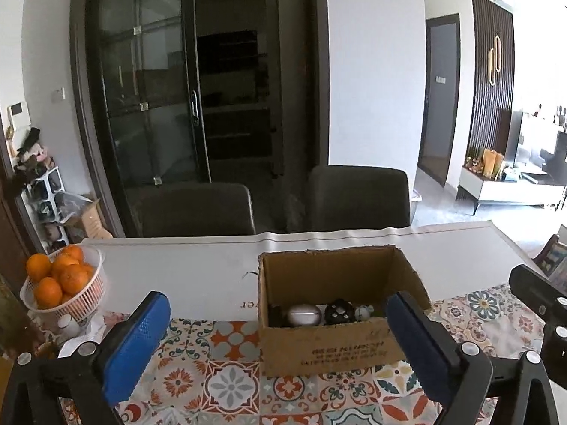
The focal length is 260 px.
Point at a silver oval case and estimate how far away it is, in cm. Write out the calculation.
Pixel: (301, 315)
Opposite edges: (286, 316), (321, 314)
Apparent span = sqrt((321 - 286)^2 + (316 - 314)^2) = 35 px
Physical span ≈ 6.0 cm
Depth = focal length * physical span / apparent span = 260 * 6.0 / 35 = 44.6 cm
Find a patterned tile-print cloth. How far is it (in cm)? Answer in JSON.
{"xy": [238, 399], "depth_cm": 33.9}
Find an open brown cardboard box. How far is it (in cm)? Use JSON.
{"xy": [331, 349], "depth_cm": 32.0}
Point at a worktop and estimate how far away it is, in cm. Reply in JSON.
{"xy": [212, 270], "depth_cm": 61.0}
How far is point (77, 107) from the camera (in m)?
1.208
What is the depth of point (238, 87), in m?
3.019
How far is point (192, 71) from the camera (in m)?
1.272
